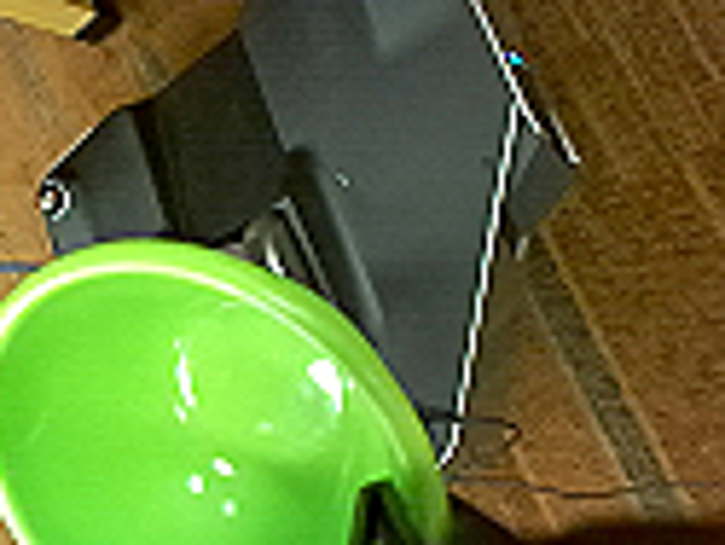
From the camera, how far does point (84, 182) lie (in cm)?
69.7

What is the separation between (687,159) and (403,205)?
407mm

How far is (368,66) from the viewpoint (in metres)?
0.509

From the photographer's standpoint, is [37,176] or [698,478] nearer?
[698,478]

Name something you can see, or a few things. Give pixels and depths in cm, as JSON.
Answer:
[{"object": "bright green bowl", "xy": [188, 408], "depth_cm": 16.4}]

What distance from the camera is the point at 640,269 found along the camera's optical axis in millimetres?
711

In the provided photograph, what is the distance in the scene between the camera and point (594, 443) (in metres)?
0.766

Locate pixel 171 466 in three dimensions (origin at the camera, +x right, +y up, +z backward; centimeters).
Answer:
(-6.1, -6.2, -16.2)

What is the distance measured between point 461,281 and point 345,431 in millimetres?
332

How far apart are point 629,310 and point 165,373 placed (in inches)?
27.52

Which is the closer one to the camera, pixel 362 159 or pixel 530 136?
pixel 530 136

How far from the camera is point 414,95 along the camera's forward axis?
0.489 m

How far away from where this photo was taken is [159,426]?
162 millimetres

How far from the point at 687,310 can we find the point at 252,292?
730 millimetres

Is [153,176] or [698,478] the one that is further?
[698,478]

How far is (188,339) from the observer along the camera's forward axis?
15.8 centimetres

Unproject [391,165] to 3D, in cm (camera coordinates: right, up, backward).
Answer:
(2.7, 10.2, -49.9)

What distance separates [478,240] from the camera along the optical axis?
18.26 inches
